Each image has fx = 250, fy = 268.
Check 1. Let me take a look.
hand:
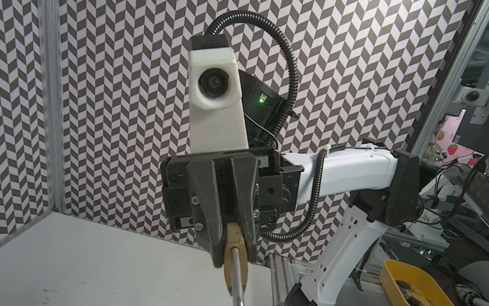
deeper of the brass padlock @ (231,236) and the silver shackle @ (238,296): the brass padlock
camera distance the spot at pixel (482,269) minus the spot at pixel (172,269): 15.8 in
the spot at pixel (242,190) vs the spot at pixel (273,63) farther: the spot at pixel (273,63)
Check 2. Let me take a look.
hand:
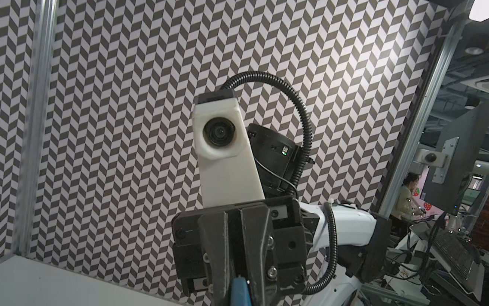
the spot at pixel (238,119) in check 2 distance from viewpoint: 6.6 in
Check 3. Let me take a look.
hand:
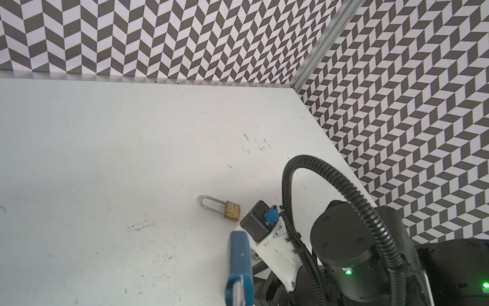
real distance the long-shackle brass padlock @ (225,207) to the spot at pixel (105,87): 11.9 in
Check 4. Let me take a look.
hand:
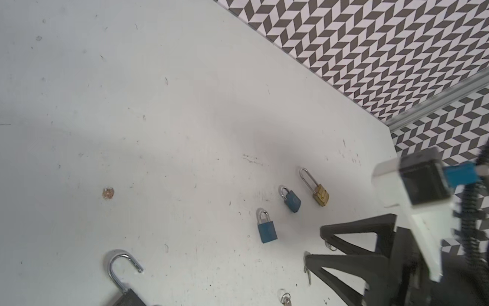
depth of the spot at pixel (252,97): 17.5 in
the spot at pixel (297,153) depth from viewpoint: 18.2 in
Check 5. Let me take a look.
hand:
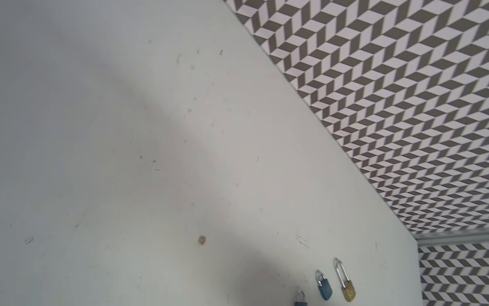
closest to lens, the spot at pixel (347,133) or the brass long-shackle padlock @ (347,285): the brass long-shackle padlock @ (347,285)
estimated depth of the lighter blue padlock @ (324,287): 16.2 in
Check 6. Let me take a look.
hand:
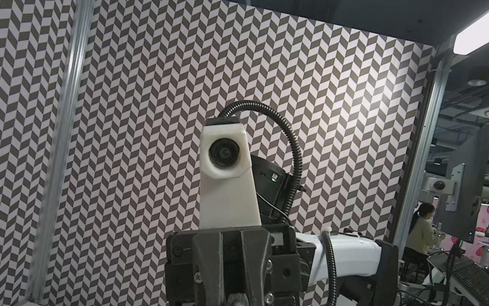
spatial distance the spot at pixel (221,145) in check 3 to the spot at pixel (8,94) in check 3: 13.9 in
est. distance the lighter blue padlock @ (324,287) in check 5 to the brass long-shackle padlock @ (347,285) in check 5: 3.4 in
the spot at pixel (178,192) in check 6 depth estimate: 28.3 in
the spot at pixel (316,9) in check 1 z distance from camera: 25.6 in
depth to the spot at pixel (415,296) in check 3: 7.0 in
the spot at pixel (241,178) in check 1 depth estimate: 6.7 in
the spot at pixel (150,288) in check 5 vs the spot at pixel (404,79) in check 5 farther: the spot at pixel (404,79) in check 5
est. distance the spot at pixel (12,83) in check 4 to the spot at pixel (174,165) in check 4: 6.3 in
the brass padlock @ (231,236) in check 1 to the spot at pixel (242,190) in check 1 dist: 1.2 in
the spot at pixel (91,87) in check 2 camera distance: 26.7 in
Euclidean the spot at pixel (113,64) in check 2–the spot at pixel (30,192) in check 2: 16.6 in
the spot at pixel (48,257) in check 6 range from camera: 27.9 in
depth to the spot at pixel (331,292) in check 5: 16.4 in
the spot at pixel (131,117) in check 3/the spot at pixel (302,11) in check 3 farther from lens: the spot at pixel (302,11) in check 3
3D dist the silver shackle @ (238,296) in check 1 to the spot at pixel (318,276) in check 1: 17.3 in
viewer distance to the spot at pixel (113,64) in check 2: 26.6 in
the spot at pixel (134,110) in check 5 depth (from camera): 11.2 in
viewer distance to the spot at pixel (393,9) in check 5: 17.6 in
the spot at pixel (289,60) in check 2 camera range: 27.3 in
